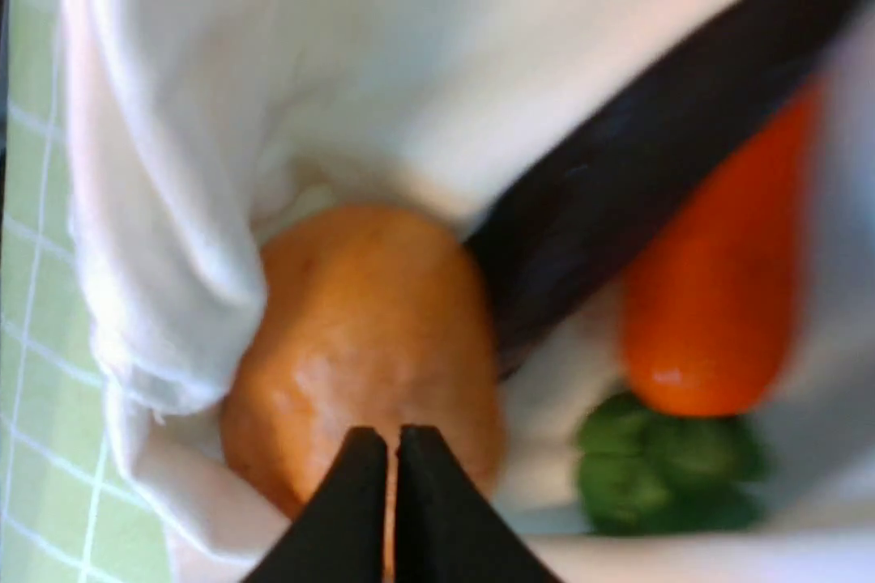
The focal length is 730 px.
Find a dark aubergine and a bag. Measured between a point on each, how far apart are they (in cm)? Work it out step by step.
Dark aubergine: pixel (623, 179), depth ≈ 15.9 cm
Bag: pixel (177, 161), depth ≈ 15.8 cm
Difference in the image plane ≈ 9.6 cm
Depth difference = 15.9 - 15.8 = 0.1 cm
Total distance = √(difference in the image plane² + depth difference²) = √(9.6² + 0.1²) = 9.6 cm
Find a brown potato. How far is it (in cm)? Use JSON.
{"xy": [364, 324], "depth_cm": 16.5}
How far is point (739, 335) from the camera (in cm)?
16.1
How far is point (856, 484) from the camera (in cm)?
18.3
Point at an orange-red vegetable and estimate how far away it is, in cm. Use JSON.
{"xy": [712, 308], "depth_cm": 16.2}
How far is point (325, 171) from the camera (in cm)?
19.4
